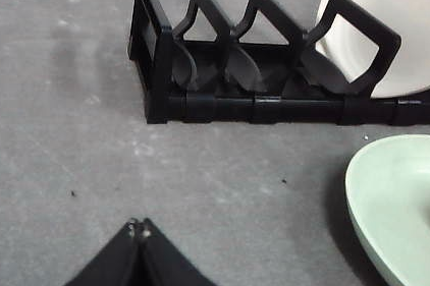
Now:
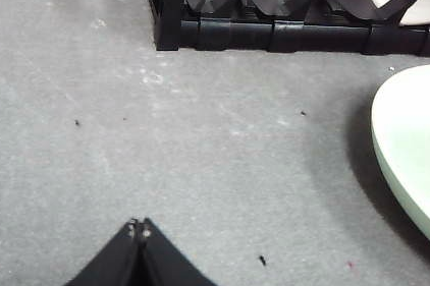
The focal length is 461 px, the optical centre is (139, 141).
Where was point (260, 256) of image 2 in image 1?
out of view
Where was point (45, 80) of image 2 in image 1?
[43, 154]
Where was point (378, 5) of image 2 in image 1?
[350, 80]
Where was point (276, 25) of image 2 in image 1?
[256, 100]
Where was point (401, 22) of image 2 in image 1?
[372, 96]
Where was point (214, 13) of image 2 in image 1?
[199, 90]
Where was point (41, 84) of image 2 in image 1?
[39, 158]
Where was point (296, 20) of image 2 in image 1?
[274, 95]
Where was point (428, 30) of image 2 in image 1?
[397, 102]
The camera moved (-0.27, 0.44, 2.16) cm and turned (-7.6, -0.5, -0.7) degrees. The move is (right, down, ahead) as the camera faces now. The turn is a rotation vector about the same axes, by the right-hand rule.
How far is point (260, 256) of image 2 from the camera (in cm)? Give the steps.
Match in image 1: out of view, so can't triangulate
Estimated depth ≈ 22.0 cm
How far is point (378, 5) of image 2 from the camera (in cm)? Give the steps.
Match in image 1: (350, 80)
Lens distortion: small
With the camera's turn undone = (350, 80) rotated by (7.6, 0.5, 0.7) degrees = (362, 19)
Shift in x = 362 - 378 = -16 px
Pixels from centre = 362 - 139 = 223 px
Depth = (focal length * move right - pixels from centre * move ahead) / shift = (461 * (-0.27) - 223 * 2.16) / (-16) = (-124.47 - 481.68) / (-16) = -606.15 / (-16) = 37.9 cm
